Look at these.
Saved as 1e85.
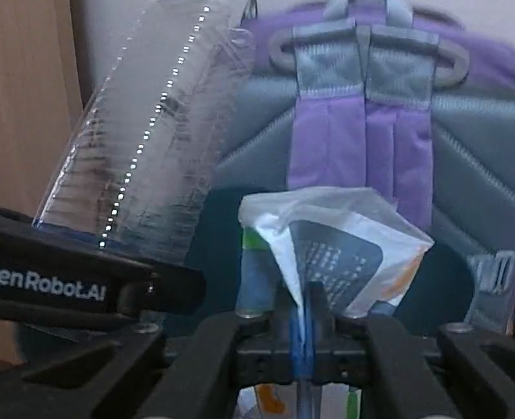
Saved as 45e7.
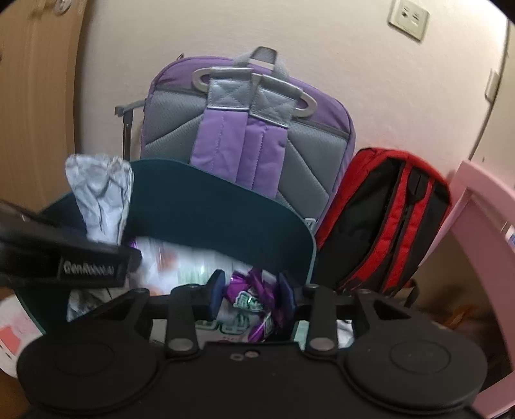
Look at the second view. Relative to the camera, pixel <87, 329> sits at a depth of 0.05 m.
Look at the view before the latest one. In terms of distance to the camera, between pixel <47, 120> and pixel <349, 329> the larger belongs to pixel <47, 120>.
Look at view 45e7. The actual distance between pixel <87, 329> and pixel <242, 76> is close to 0.28 m.
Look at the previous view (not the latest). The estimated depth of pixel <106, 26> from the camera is 0.68 m.
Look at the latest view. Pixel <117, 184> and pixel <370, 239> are 0.46 m apart.
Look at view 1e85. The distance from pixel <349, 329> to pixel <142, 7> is 0.66 m.
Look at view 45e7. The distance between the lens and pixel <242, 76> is 0.24 m.
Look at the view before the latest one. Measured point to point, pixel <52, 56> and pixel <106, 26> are 0.10 m apart.
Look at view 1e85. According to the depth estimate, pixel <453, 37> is 0.30 m from the camera.
